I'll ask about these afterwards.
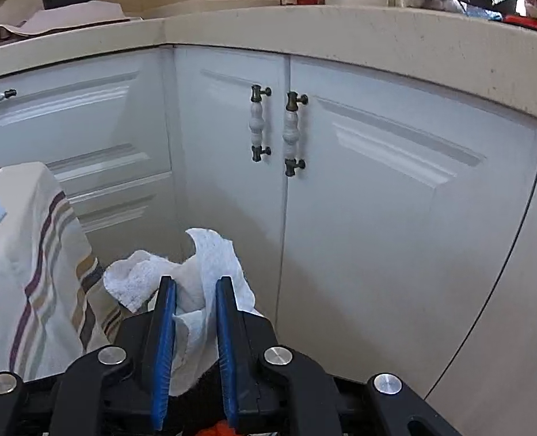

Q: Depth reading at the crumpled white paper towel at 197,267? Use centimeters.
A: about 12.4 cm
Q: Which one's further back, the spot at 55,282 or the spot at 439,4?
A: the spot at 439,4
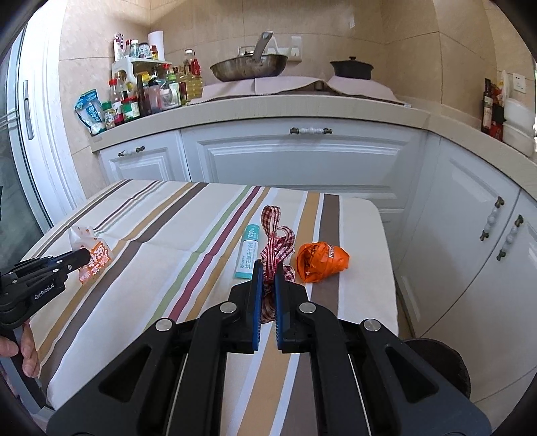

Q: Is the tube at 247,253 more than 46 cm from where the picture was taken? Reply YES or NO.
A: NO
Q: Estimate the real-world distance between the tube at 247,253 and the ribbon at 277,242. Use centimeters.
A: about 13.1 cm
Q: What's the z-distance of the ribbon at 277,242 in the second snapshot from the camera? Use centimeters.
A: about 13.4 cm
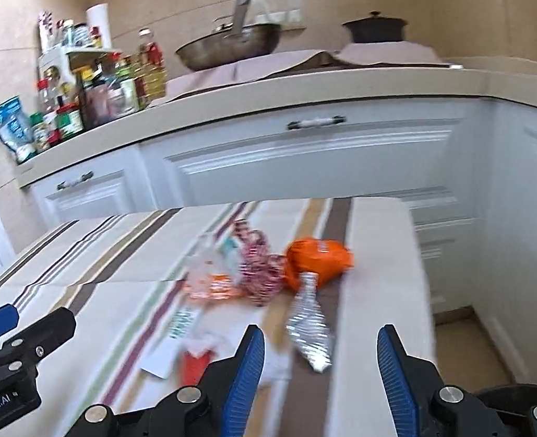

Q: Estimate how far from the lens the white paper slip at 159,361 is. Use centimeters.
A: about 21.4 cm
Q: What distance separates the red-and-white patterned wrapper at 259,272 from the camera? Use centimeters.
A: about 26.8 cm
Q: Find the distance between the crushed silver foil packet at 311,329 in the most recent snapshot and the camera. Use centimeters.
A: about 21.1 cm
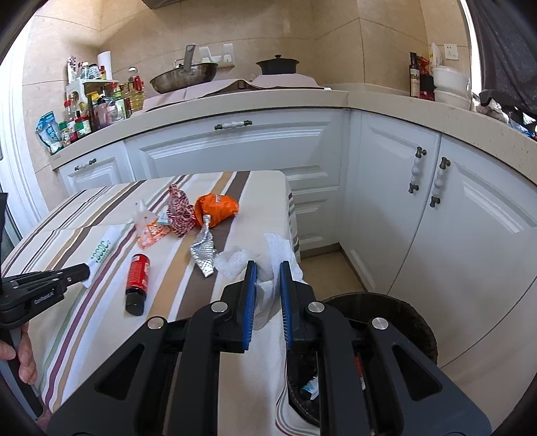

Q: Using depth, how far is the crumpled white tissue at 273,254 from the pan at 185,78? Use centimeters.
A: about 83.8 cm
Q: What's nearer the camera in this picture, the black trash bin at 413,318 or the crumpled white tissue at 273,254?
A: the crumpled white tissue
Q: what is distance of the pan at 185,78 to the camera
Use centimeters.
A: about 64.2 cm
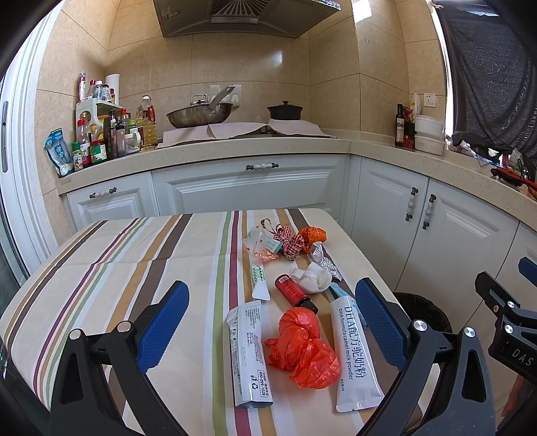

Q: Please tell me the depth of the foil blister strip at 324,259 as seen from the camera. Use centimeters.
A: about 31.8 cm
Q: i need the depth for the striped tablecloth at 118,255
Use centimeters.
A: about 34.6 cm
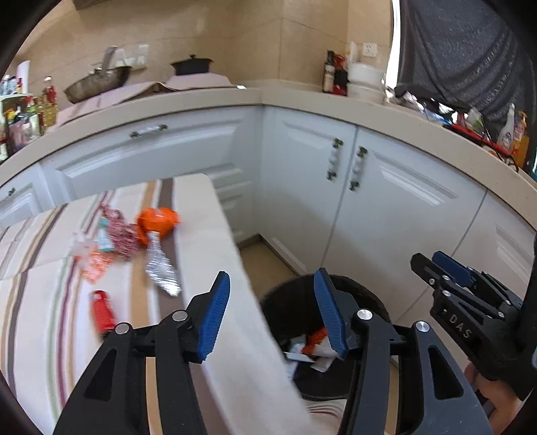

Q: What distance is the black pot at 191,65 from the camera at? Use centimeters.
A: about 62.5 cm
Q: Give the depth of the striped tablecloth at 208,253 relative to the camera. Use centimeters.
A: about 22.8 cm
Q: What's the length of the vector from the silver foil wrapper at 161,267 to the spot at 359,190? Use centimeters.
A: about 48.4 cm
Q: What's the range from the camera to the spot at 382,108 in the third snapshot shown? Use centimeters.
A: about 61.7 cm
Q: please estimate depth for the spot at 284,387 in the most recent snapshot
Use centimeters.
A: about 11.9 cm
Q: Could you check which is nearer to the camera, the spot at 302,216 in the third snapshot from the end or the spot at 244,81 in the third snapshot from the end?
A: the spot at 244,81 in the third snapshot from the end
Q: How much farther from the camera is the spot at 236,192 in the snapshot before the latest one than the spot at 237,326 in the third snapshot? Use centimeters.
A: 48.9 cm
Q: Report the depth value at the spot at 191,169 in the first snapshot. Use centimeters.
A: about 84.3 cm
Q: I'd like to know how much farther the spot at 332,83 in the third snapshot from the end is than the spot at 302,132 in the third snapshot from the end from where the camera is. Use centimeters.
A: about 21.8 cm
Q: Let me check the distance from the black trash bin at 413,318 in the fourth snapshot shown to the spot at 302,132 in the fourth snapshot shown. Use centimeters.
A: about 63.4 cm
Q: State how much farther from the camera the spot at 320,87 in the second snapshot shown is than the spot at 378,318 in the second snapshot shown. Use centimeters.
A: about 34.8 cm
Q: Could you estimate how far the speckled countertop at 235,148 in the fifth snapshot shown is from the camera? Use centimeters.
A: about 65.3 cm
